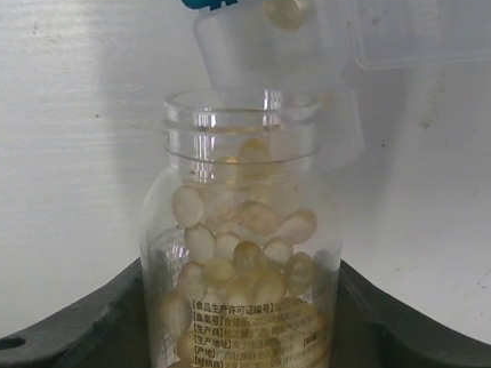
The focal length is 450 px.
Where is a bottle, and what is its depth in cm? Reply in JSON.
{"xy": [240, 236], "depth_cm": 9.9}
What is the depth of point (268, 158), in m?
0.096
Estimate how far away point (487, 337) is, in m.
0.222
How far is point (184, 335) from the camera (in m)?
0.104
